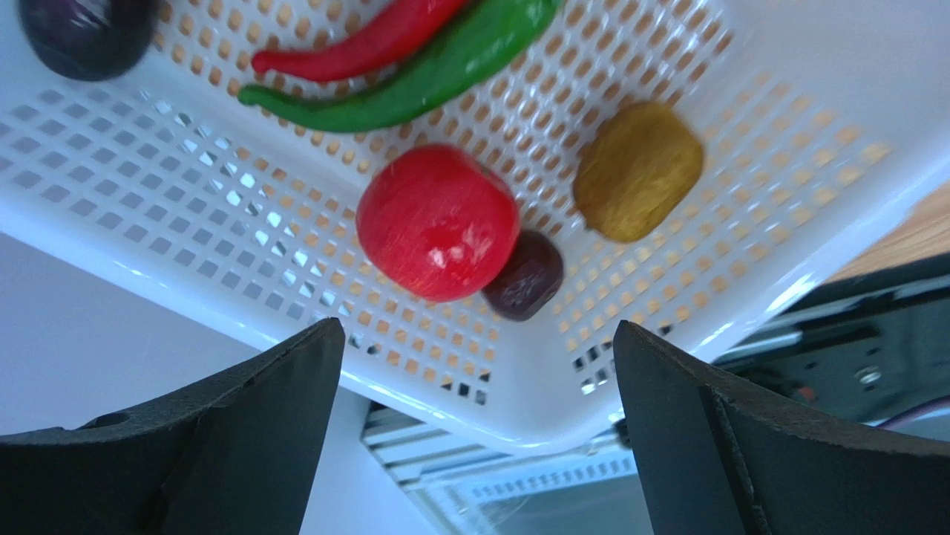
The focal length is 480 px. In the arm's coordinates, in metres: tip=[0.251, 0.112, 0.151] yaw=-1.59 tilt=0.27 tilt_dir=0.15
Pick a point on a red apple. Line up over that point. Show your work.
Red apple: at (436, 222)
Where the gripper would land: (490, 206)
Offset right in the image ≈ -0.023 m
Offset up in the image ≈ -0.003 m
Image right, in the arm's axes = (cos(yaw), sin(yaw)) = (cos(-1.59), sin(-1.59)) = (-0.019, -1.000)
Image up, in the arm's axes = (-sin(yaw), cos(yaw)) = (1.000, -0.019)
Move = offset right × image right + offset up × image up = -0.023 × (-0.019, -1.000) + (-0.003) × (1.000, -0.019) = (-0.003, 0.023) m
New position = tip + move = (0.251, 0.112) + (-0.003, 0.023) = (0.248, 0.135) m
Distance to move = √((-0.003)² + 0.023²) = 0.023 m
Lined up to begin with (within 0.02 m)? 0.023 ≥ 0.02, so no
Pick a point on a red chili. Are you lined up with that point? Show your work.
Red chili: at (367, 39)
Where the gripper would land: (490, 206)
Offset right in the image ≈ -0.056 m
Offset up in the image ≈ 0.064 m
Image right, in the arm's axes = (cos(yaw), sin(yaw)) = (cos(-1.59), sin(-1.59)) = (-0.019, -1.000)
Image up, in the arm's axes = (-sin(yaw), cos(yaw)) = (1.000, -0.019)
Move = offset right × image right + offset up × image up = -0.056 × (-0.019, -1.000) + 0.064 × (1.000, -0.019) = (0.065, 0.055) m
New position = tip + move = (0.251, 0.112) + (0.065, 0.055) = (0.316, 0.167) m
Distance to move = √(0.065² + 0.055²) = 0.085 m
Lined up (within 0.02 m)? 0.085 ≥ 0.02, so no
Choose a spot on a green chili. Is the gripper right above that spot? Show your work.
Green chili: at (445, 67)
Where the gripper would land: (490, 206)
Offset right in the image ≈ -0.022 m
Offset up in the image ≈ 0.053 m
Image right, in the arm's axes = (cos(yaw), sin(yaw)) = (cos(-1.59), sin(-1.59)) = (-0.019, -1.000)
Image up, in the arm's axes = (-sin(yaw), cos(yaw)) = (1.000, -0.019)
Move = offset right × image right + offset up × image up = -0.022 × (-0.019, -1.000) + 0.053 × (1.000, -0.019) = (0.053, 0.021) m
New position = tip + move = (0.251, 0.112) + (0.053, 0.021) = (0.304, 0.133) m
Distance to move = √(0.053² + 0.021²) = 0.057 m
Lined up (within 0.02 m)? 0.057 ≥ 0.02, so no
